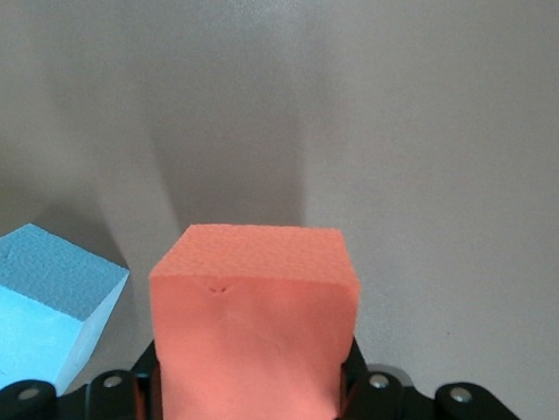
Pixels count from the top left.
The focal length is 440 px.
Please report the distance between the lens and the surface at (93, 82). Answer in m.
0.220

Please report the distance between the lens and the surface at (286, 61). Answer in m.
0.218

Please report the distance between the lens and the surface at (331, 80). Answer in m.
0.220

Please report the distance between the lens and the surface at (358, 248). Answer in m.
0.240

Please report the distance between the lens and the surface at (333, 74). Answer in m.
0.219

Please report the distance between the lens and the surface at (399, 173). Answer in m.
0.230

